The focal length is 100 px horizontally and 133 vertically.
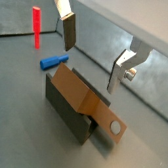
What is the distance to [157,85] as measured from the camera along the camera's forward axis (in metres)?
0.315

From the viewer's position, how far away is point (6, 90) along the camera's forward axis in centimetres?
22.2

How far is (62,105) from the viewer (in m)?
0.200

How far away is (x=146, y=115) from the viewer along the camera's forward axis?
0.931ft

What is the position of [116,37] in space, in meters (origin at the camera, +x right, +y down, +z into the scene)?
(0.134, -0.139, 0.398)

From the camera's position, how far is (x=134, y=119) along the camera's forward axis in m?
0.263

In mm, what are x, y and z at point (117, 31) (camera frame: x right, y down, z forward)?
(140, -158, 401)

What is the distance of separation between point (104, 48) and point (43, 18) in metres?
0.300

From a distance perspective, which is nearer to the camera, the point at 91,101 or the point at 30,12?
the point at 91,101

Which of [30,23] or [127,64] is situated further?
[30,23]

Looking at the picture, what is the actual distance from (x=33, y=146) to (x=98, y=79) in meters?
0.235

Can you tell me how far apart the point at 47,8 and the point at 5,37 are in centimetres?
21.6

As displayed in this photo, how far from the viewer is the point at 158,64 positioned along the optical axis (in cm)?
32.9

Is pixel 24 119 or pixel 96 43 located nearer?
pixel 24 119

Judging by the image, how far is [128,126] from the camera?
244mm

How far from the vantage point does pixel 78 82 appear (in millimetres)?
146

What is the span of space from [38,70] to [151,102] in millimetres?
345
